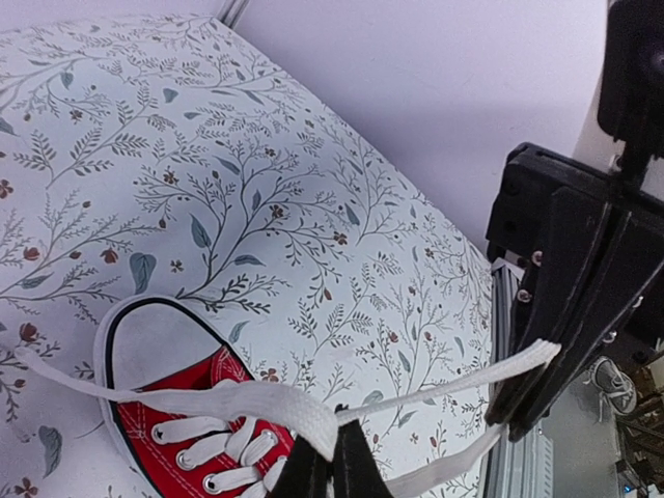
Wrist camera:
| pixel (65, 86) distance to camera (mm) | 255 |
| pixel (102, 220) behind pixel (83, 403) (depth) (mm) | 69 |
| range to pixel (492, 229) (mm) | 149 |
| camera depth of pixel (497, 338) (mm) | 455 |
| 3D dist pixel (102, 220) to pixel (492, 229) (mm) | 245 |
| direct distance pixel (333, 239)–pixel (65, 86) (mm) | 318 |
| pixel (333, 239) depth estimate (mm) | 363 |
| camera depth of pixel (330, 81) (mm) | 586 |
